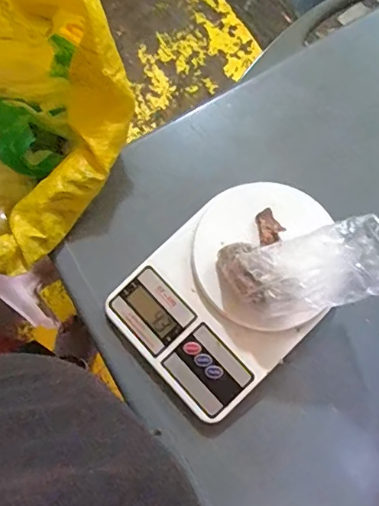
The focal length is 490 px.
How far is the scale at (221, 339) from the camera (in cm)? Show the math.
Endpoints: (153, 368), (321, 206)
Actual size ≈ 22.0 cm
Size in the image = √((321 − 153)² + (368 − 206)²) = 233 px
Distance = focal length × actual size ÷ size in the image = 490 × 22.0 ÷ 233 = 46.3 cm
